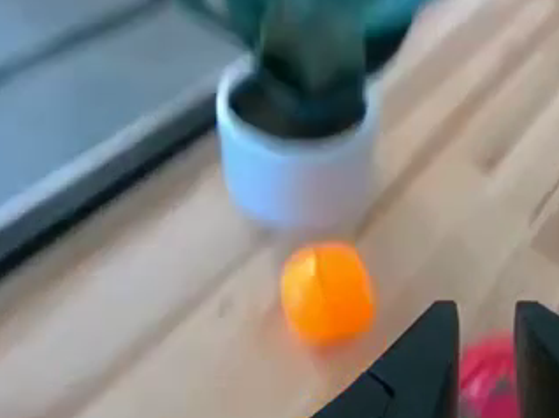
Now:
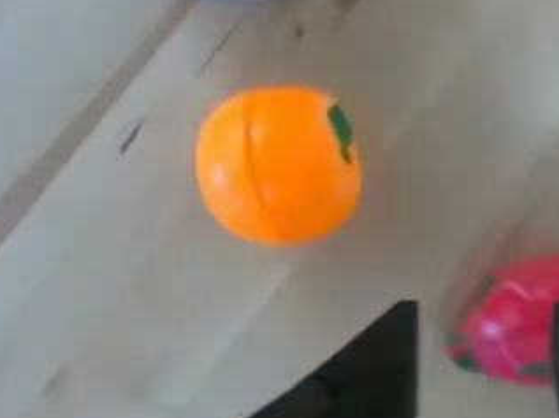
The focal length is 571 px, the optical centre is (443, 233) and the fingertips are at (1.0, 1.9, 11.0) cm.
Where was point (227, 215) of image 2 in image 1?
[300, 317]
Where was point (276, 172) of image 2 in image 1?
[334, 286]
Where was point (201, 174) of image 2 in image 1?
[285, 296]
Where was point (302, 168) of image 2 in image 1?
[348, 281]
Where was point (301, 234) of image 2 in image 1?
[345, 328]
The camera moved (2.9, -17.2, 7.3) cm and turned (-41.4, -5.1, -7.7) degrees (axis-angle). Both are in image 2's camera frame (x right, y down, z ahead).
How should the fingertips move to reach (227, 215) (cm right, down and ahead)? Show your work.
Same point in image 1: (300, 317)
Lens distortion: small
Corrected for the turn = (300, 317) rotated by (41.4, 5.1, 7.7) degrees = (354, -156)
Shift in y = -156 − 215 = -371 px
Pixels from centre = -156 − 233 = -389 px
Depth = (focal length × move down − pixels from centre × move ahead) / shift = (571 × (-17.2) − (-389) × 7.3) / (-371) = (-9821.2 − (-2839.7)) / (-371) = -6981.5 / (-371) = 18.8 cm
Right of the camera = (x − centre x) × depth / focal length = (227 − 443) × 18.8 / 571 = -7.1 cm
Down from the camera = (y − centre y) × depth / focal length = (215 − 233) × 18.8 / 571 = -0.6 cm
Offset = (right, down, depth) − fingertips = (-7.1, -0.6, 18.8) − (1.0, 1.9, 11.0) = (-8.1, -2.5, 7.8) cm
Would closing now pinch that exact spot? no
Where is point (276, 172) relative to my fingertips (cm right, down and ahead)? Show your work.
Same point in image 1: (334, 286)
Lens distortion: small
Corrected for the turn = (334, 286) rotated by (41.4, 5.1, 7.7) degrees = (394, -196)
Shift in y = -196 − 172 = -368 px
Pixels from centre = -196 − 233 = -429 px
Depth = (focal length × move down − pixels from centre × move ahead) / shift = (571 × (-17.2) − (-429) × 7.3) / (-368) = (-9821.2 − (-3131.7)) / (-368) = -6689.5 / (-368) = 18.2 cm
Right of the camera = (x − centre x) × depth / focal length = (276 − 443) × 18.2 / 571 = -5.3 cm
Down from the camera = (y − centre y) × depth / focal length = (172 − 233) × 18.2 / 571 = -1.9 cm
Offset = (right, down, depth) − fingertips = (-5.3, -1.9, 18.2) − (1.0, 1.9, 11.0) = (-6.3, -3.8, 7.2) cm
Would closing now pinch that exact spot? no
